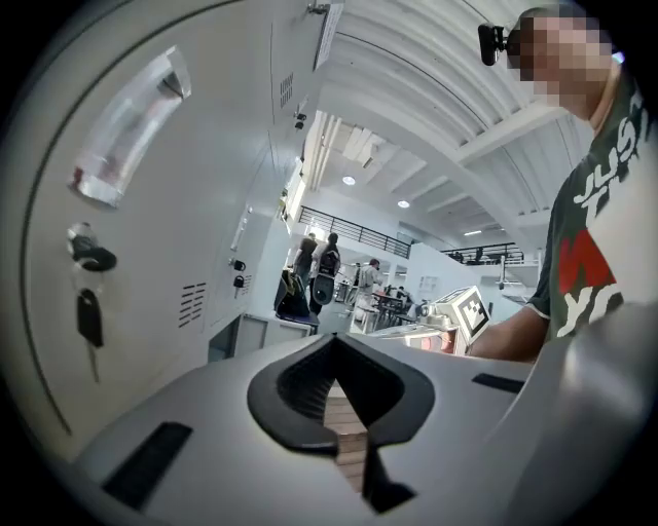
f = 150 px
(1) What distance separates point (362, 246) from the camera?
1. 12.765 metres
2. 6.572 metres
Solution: 2.
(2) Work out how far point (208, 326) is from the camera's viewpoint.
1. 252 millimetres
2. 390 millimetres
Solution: 1.
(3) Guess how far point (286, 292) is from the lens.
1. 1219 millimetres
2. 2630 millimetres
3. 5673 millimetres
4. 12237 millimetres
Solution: 1.
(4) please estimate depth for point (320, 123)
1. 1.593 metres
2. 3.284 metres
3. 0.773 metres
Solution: 2.
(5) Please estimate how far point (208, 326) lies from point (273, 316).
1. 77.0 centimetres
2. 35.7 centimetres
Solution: 1.
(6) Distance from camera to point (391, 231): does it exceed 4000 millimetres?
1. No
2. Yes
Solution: 2.
